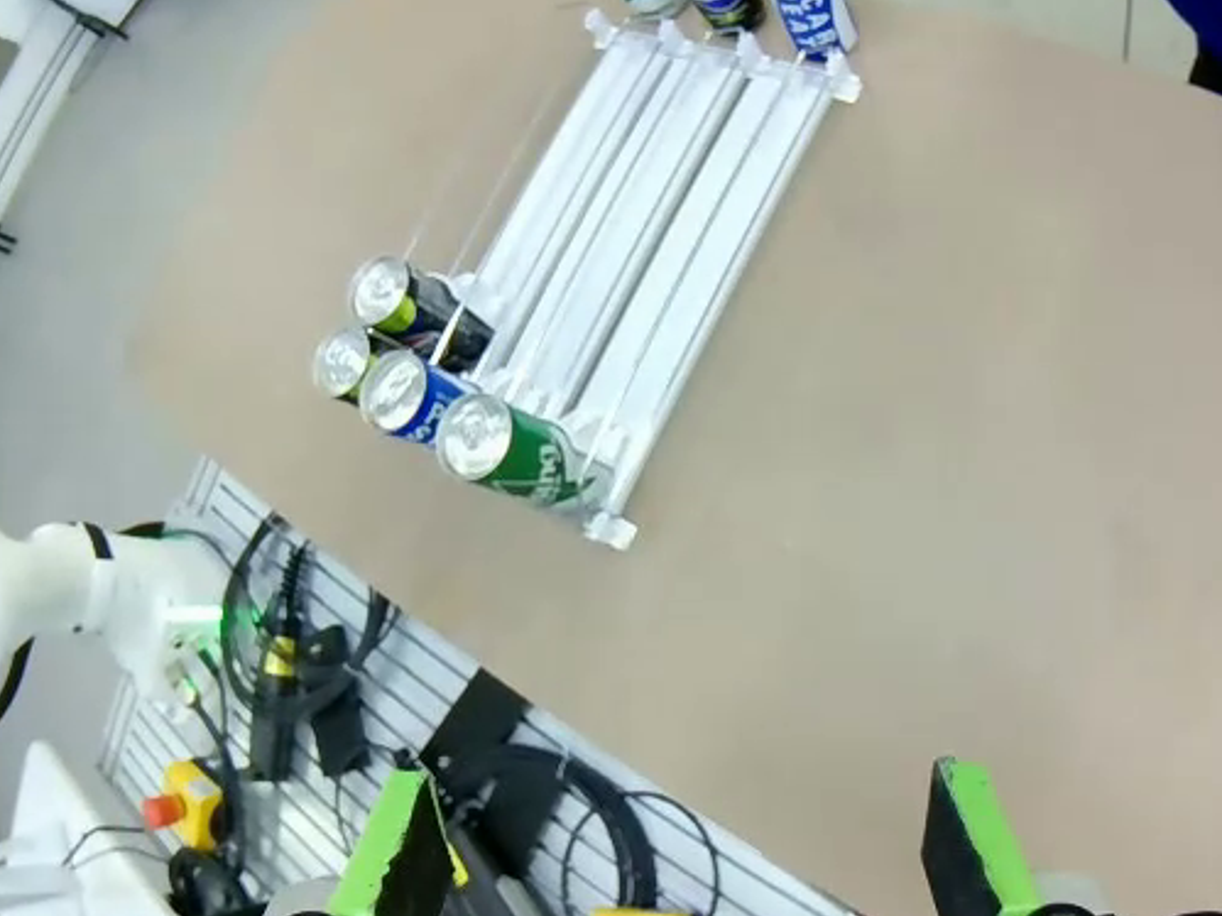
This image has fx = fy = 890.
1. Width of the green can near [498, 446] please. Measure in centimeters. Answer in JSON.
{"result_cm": 4.7}
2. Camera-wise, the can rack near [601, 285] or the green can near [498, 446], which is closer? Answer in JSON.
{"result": "green can"}
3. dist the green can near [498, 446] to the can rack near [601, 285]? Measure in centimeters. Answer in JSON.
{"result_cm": 20.7}
